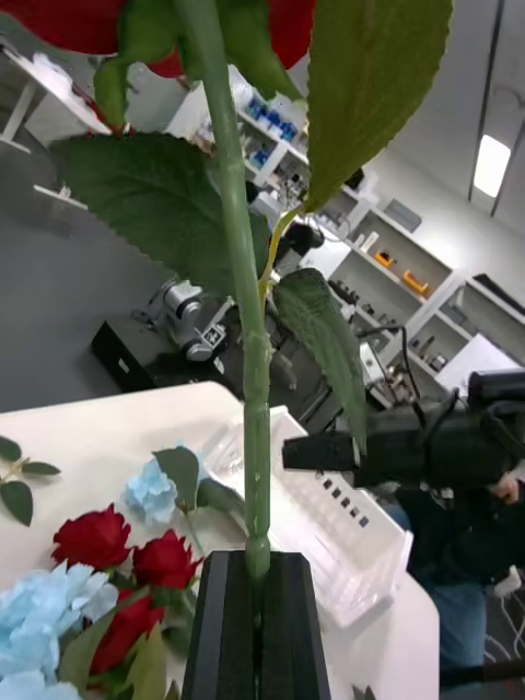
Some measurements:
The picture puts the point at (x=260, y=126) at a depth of 6.21 m.
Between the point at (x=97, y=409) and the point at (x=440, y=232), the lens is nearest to the point at (x=97, y=409).
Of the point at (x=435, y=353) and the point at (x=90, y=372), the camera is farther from the point at (x=435, y=353).
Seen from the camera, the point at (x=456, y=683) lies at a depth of 1.20 m.
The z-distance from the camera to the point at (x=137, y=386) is 2.17 m.
